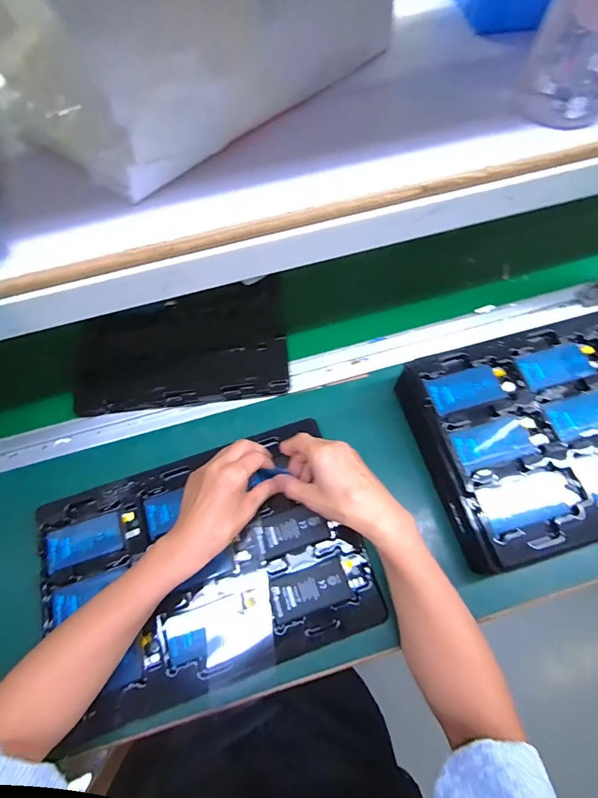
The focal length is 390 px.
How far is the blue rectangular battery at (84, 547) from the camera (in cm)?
43.1
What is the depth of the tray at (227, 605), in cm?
41.4
